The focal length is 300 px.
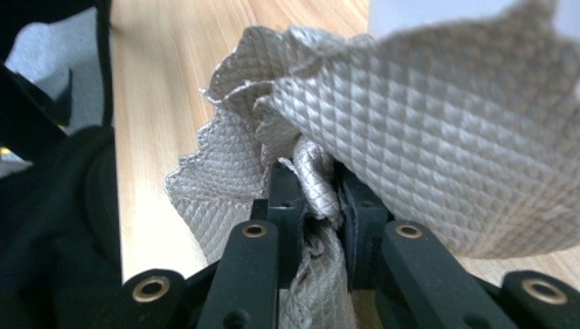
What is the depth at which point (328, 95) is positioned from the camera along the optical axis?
77 mm

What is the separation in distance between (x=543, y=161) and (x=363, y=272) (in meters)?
0.049

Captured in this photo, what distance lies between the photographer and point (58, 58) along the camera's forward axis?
1.387 m

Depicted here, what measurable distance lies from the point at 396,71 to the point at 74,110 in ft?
4.723

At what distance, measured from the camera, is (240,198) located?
111mm

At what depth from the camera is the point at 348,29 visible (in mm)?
200

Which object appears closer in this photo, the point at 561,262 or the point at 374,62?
the point at 374,62

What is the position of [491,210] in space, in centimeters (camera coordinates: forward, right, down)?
(9.2, 6.3, 1.4)

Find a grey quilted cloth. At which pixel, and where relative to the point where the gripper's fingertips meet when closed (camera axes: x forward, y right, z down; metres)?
(423, 137), offset (-0.040, 0.024, -0.013)

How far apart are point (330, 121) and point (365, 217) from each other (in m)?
0.026

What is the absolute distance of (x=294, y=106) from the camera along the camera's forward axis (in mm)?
82

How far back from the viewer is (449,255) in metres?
0.060

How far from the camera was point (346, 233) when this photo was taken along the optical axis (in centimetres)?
8.0

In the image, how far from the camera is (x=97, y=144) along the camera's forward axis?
0.275 metres

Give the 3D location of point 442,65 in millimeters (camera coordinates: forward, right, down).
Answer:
(63, 32, -21)

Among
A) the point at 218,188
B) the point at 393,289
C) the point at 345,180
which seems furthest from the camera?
the point at 218,188

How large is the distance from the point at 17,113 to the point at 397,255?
1.442ft

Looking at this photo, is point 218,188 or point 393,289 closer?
point 393,289
